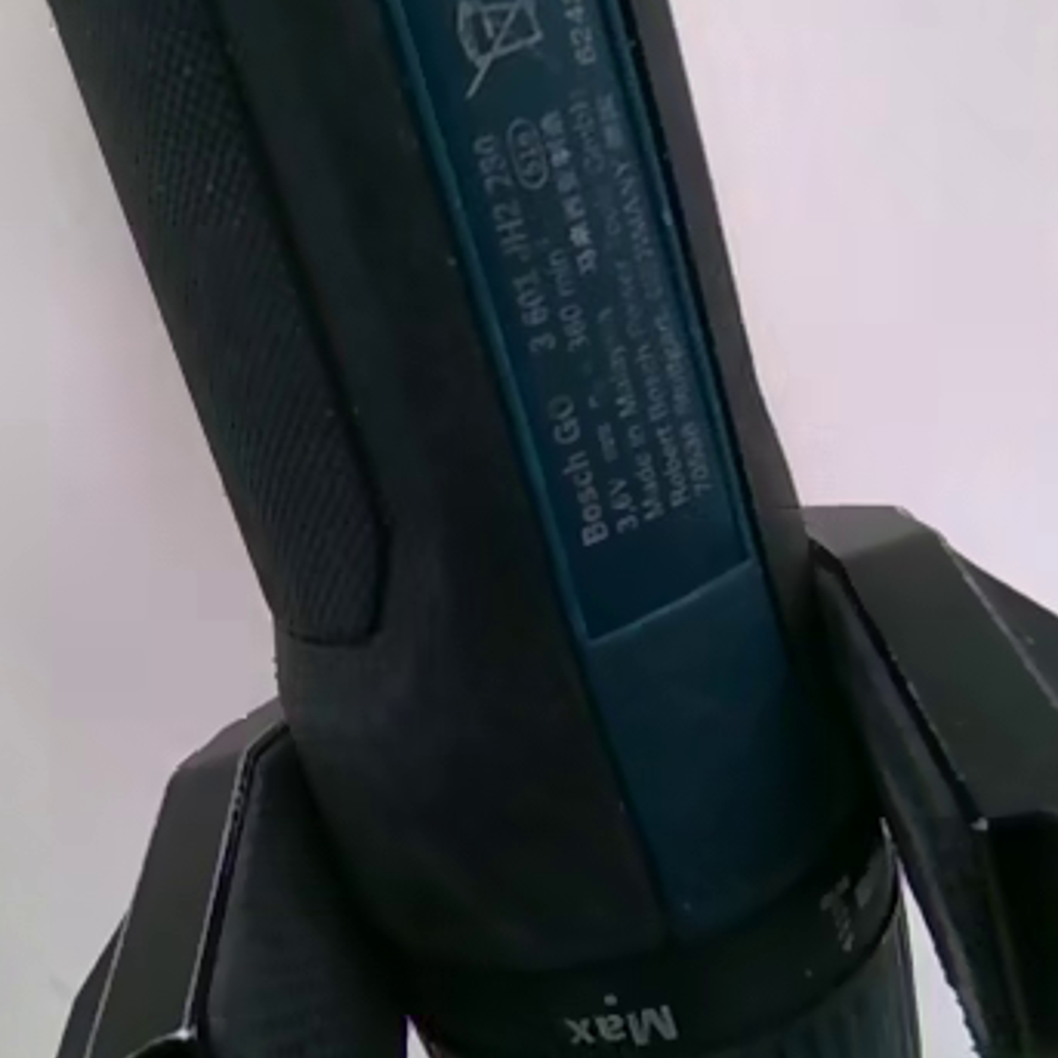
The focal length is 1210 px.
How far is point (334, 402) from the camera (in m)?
0.063
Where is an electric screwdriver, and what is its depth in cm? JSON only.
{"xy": [377, 69], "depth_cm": 5.8}
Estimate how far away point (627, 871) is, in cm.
7.1
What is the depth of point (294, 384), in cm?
6.3
